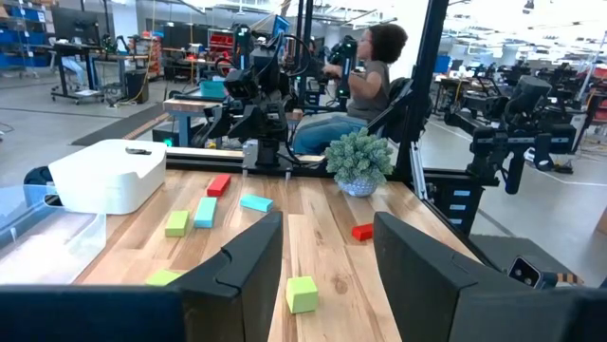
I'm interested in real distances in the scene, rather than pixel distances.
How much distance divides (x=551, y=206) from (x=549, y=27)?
2.588 metres

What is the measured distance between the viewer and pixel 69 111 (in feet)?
13.935

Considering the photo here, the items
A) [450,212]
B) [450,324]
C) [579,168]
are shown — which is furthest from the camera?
[579,168]

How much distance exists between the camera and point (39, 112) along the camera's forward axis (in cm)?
406.4

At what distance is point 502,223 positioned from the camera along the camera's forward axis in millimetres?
2600

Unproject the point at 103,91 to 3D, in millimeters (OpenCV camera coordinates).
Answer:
(-3059, -1243, 4620)

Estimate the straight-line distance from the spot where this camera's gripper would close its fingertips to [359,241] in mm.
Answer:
431

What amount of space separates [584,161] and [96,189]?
6.147 meters

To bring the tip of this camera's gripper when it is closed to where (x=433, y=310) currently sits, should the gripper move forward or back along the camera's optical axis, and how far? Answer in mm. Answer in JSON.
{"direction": "back", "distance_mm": 40}

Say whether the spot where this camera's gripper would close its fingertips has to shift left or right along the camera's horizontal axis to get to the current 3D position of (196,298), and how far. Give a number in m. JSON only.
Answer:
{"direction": "left", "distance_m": 0.023}

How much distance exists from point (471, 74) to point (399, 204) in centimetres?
476.8

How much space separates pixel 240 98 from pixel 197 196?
215mm

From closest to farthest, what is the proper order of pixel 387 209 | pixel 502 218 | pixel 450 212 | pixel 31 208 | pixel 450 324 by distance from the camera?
1. pixel 450 324
2. pixel 31 208
3. pixel 387 209
4. pixel 450 212
5. pixel 502 218

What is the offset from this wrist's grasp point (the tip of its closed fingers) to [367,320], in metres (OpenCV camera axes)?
(0.064, 0.155, 0.254)

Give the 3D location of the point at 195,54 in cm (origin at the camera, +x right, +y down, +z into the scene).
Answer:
(-153.1, -166.0, 427.1)

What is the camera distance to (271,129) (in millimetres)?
629

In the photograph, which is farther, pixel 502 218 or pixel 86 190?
pixel 502 218

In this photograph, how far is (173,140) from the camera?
7.729 ft

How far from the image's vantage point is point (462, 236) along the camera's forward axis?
56.8 centimetres

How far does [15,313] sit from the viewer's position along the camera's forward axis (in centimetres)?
3.4

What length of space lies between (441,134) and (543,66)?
1.549 m

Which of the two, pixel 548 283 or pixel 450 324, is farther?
pixel 548 283

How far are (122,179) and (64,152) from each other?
10.443 feet

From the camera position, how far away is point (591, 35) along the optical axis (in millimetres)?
3811

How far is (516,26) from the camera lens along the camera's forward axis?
4164mm

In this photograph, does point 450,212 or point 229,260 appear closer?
point 229,260

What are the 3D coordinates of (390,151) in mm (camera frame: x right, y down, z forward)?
(179, -47, 651)
